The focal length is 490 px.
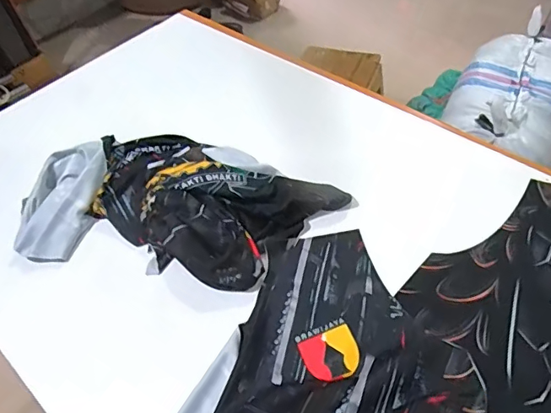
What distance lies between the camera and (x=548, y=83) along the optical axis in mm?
1192

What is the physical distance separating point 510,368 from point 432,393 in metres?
0.11

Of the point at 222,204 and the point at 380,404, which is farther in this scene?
the point at 222,204

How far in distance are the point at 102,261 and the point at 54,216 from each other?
0.13m

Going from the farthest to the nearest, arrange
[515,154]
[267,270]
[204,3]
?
[204,3] > [515,154] > [267,270]

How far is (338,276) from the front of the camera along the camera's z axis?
732mm

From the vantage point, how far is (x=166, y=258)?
0.79 metres

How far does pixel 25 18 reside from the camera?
2.55 meters

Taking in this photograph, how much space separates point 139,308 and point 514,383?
538 millimetres

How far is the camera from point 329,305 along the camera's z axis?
27.64 inches

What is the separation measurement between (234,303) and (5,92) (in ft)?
6.11

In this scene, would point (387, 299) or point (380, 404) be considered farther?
point (387, 299)

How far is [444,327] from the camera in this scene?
25.75 inches

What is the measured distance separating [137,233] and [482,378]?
1.861 ft

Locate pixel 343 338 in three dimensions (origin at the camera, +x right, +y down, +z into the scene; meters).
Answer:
(0.093, 0.181, 0.667)

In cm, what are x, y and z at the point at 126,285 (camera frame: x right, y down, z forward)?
(-23.1, 12.3, 78.1)

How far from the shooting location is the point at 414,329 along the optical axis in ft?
2.16

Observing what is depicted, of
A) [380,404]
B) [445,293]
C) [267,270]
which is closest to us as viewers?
[380,404]

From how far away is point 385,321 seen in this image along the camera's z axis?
673 millimetres

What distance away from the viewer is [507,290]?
67.6 cm

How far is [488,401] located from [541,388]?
0.07 m

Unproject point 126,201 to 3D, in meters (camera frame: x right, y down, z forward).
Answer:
(-0.255, -0.008, 0.857)

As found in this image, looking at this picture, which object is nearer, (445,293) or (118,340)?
(445,293)
